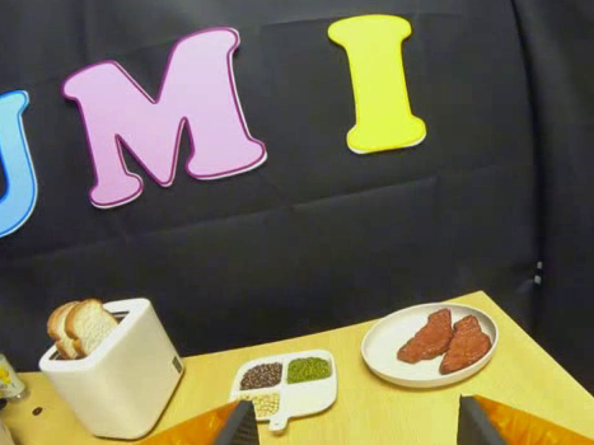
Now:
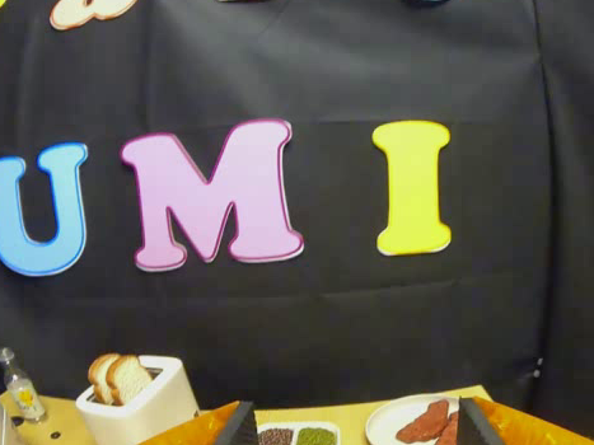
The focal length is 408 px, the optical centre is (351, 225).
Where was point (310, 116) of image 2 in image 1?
[259, 20]
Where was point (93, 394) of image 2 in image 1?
[56, 351]
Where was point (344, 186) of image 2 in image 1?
[302, 86]
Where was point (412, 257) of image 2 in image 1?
[387, 154]
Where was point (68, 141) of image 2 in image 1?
[8, 91]
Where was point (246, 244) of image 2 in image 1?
[204, 161]
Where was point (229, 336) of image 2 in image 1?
[199, 266]
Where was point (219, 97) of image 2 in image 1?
[160, 17]
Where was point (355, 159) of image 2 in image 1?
[312, 58]
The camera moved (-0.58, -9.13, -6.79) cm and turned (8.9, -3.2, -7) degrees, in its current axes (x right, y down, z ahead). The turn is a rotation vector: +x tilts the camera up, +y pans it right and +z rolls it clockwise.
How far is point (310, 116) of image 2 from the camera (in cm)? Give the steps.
Same point in image 1: (259, 20)
Lens distortion: too large to triangulate
Estimated depth ≈ 79.9 cm
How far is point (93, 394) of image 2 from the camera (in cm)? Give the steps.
Same point in image 1: (56, 351)
Lens distortion: too large to triangulate
Estimated depth ≈ 50.1 cm
